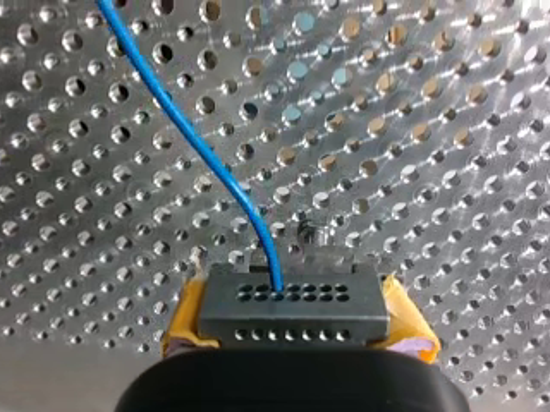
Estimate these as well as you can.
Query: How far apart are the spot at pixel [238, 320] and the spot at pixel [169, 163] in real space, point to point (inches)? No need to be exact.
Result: 6 in
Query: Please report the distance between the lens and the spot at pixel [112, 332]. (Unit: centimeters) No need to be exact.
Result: 31 cm
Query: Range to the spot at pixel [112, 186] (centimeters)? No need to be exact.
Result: 26 cm
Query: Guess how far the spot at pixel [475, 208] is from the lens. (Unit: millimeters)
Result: 256 mm
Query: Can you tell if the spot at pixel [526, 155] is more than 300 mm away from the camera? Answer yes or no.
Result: No
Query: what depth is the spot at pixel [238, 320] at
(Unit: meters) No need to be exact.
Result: 0.12 m
